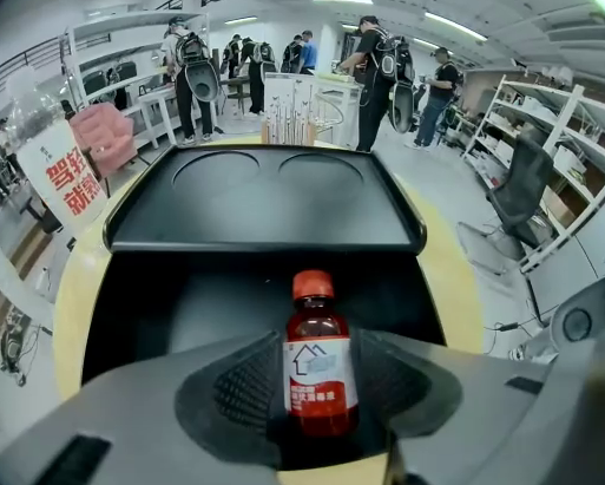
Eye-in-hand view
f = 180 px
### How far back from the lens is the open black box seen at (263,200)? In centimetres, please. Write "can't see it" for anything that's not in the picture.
Around 13.9 centimeters.

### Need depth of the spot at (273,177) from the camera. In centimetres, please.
Around 15.7 centimeters.

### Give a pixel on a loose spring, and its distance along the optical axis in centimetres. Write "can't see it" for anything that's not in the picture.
can't see it

